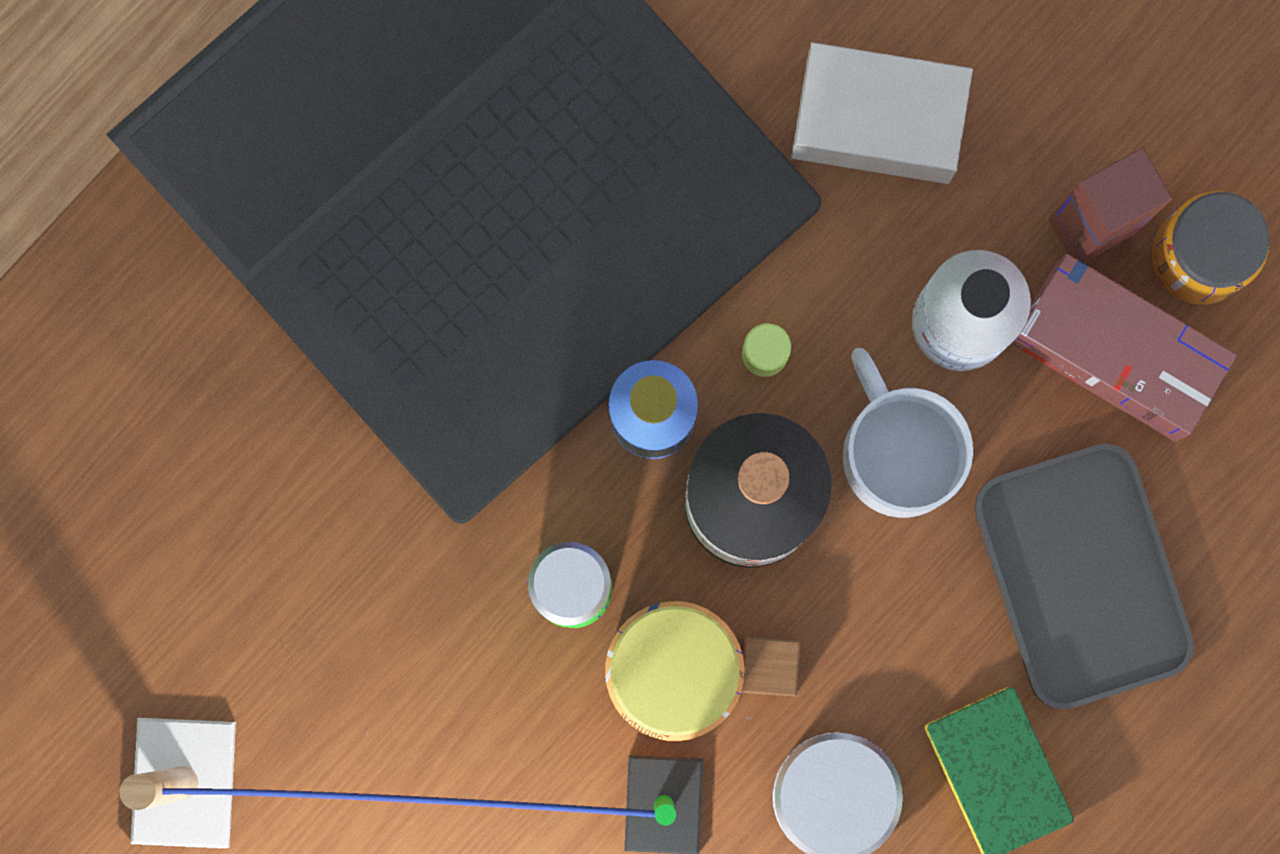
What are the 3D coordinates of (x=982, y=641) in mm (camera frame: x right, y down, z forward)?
(230, 144, 2615)

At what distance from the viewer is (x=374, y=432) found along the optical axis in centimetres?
261.4

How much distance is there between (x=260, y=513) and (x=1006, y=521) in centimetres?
50.2

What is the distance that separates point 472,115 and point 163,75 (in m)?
0.767

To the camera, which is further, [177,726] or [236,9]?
[236,9]

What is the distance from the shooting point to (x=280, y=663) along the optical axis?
8.578 feet

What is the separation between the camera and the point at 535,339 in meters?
2.617

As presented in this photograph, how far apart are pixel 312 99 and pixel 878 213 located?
39.3cm

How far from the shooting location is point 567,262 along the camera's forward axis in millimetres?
2620

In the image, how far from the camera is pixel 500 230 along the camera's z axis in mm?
2621

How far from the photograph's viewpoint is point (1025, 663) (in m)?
2.601

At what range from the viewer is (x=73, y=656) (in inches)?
102.95

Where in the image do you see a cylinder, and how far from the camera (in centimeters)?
(766,350), 257.2 centimeters

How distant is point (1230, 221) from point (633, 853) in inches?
22.70

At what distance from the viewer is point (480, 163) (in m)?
2.624

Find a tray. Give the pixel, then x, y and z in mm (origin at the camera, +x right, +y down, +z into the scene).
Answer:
(1084, 576), at (299, 100, 2615)

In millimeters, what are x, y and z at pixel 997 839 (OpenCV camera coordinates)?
(237, 273, 2577)
